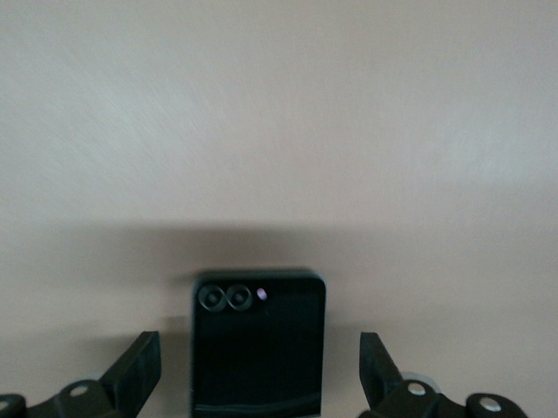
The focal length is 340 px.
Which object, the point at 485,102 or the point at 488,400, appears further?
the point at 485,102

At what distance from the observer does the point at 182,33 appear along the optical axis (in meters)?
0.169

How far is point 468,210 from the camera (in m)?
0.224

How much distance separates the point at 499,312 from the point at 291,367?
16.2 cm

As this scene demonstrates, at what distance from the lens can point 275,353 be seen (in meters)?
0.176

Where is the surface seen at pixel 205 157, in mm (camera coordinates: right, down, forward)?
(-40, -29, 178)

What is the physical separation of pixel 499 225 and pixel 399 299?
0.089 meters

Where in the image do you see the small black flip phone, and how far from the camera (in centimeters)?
(258,348), 17.4 centimeters

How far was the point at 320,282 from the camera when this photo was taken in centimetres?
18.4

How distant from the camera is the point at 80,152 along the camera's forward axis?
0.162 meters

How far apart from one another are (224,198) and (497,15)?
0.689ft

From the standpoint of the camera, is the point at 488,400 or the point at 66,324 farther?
the point at 66,324

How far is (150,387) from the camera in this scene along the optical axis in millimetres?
140

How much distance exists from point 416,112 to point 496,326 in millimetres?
163

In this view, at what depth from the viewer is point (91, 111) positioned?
0.162 m

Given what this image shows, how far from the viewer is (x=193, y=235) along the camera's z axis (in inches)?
7.07

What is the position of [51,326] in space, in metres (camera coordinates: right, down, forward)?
(-0.114, 0.057, 0.165)
